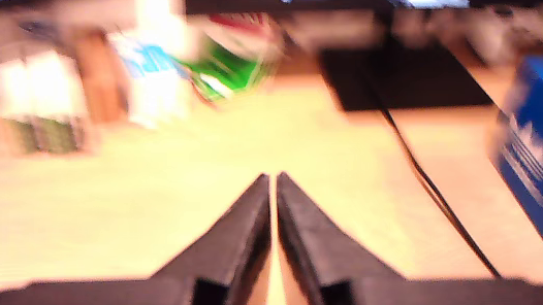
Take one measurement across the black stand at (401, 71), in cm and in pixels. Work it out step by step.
Physical size ≈ 19.0 cm
Opposite edges: (325, 75), (465, 69)
Apparent size = √((465 − 325)² + (75 − 69)²) = 140 px
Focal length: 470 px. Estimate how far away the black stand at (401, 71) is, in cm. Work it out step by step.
Distance from the camera = focal length × physical size / apparent size = 470 × 19.0 / 140 = 63.8 cm
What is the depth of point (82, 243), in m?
0.391
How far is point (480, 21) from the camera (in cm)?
67.4
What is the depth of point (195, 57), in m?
0.650
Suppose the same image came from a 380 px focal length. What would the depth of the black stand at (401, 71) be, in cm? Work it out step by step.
Distance from the camera = focal length × physical size / apparent size = 380 × 19.0 / 140 = 51.6 cm
